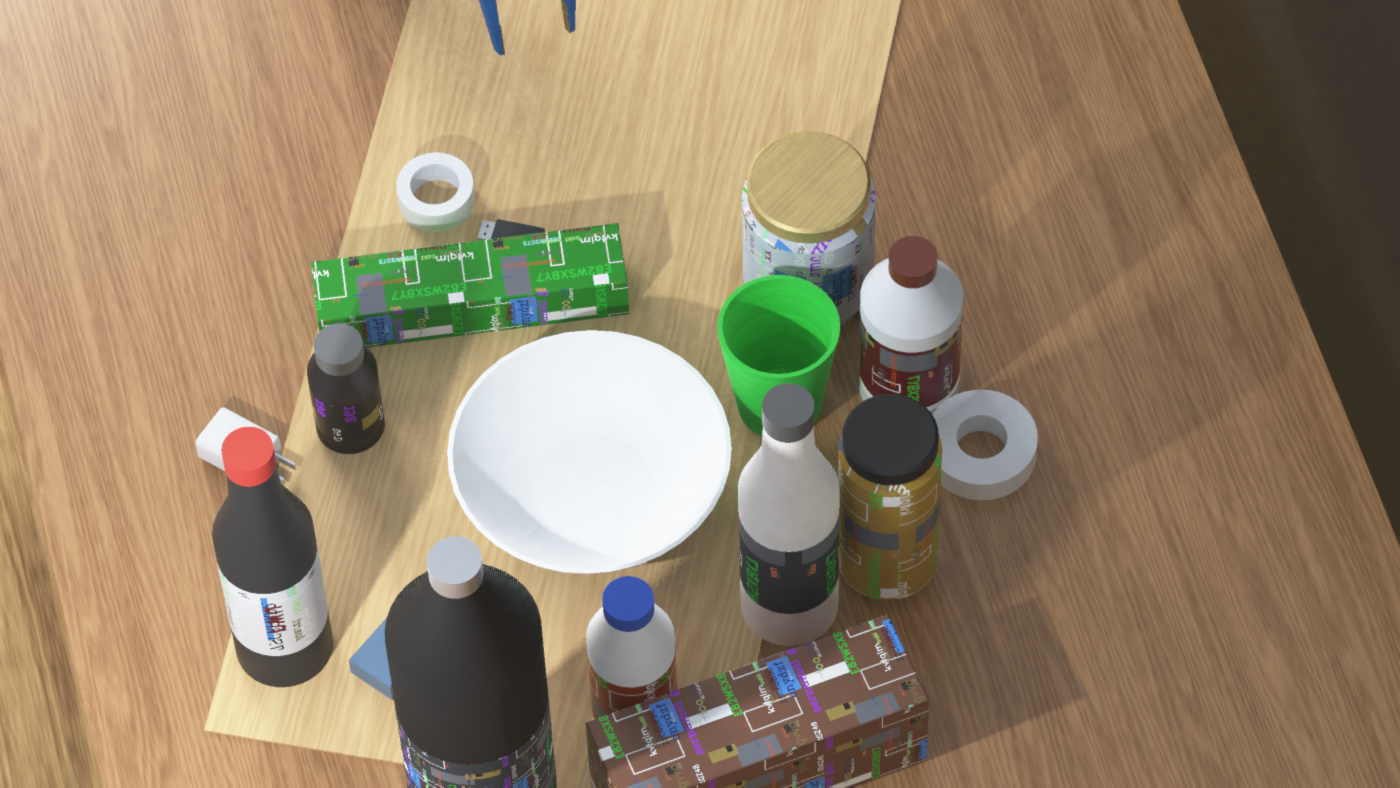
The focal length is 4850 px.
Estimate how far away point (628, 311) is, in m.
3.092
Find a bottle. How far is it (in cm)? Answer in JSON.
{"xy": [269, 568], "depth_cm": 283.7}
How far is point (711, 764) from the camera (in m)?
2.837
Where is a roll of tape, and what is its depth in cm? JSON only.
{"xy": [432, 172], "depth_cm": 314.5}
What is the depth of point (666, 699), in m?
2.861
